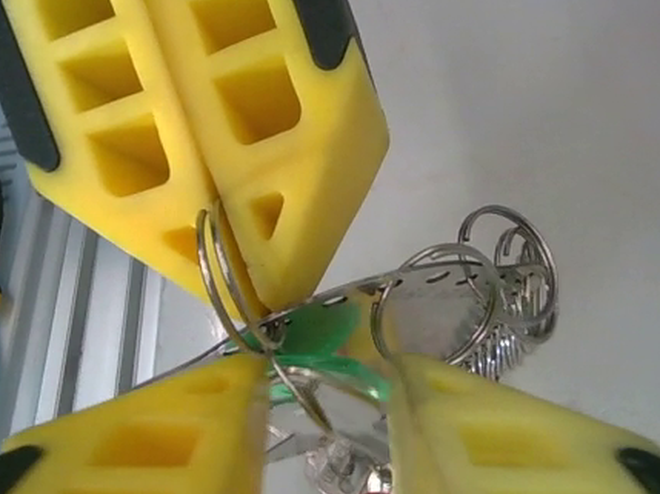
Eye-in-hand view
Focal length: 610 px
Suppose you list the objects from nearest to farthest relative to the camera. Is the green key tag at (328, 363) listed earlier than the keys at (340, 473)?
Yes.
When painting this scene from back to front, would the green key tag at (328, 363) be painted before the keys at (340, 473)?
No.
